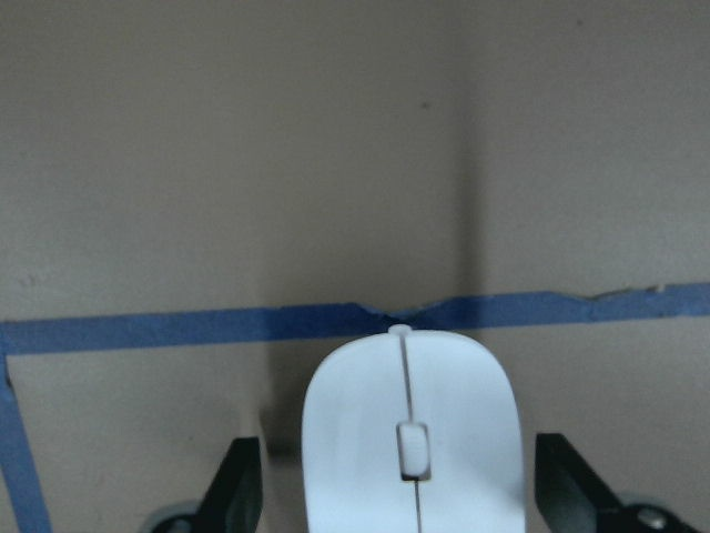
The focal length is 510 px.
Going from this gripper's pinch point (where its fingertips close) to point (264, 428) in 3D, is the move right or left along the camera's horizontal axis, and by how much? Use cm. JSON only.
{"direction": "left", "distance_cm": 3.9}

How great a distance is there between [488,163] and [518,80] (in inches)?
0.82

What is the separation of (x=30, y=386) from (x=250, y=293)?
68mm

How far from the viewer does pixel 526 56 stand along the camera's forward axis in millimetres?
123

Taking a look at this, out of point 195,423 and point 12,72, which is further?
point 195,423

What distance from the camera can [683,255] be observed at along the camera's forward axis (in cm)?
13.9

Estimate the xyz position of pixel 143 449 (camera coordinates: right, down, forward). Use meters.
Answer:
(-0.063, 0.054, 0.149)

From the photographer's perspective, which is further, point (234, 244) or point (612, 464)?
point (612, 464)

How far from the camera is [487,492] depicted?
0.129 meters

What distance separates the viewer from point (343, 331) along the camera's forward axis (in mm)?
141

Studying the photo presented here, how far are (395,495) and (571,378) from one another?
0.062 meters

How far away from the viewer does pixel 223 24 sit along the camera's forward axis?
11.8cm

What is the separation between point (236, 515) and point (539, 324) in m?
0.092

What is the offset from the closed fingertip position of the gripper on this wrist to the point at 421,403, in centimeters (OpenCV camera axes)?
(0.4, -2.6, -3.4)

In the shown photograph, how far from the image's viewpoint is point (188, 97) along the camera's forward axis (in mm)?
123

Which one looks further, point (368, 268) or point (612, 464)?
point (612, 464)

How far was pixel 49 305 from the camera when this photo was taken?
0.136 meters

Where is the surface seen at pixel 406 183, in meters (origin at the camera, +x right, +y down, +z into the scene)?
(0.011, -0.020, 0.131)

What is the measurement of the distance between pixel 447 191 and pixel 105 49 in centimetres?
8.8

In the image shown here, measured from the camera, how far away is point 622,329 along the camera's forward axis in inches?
5.70

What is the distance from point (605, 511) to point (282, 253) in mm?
96

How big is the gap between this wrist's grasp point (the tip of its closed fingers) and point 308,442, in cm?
4.4

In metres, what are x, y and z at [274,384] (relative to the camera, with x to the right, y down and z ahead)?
(-0.025, 0.034, 0.145)

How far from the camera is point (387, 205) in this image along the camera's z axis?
5.19 inches
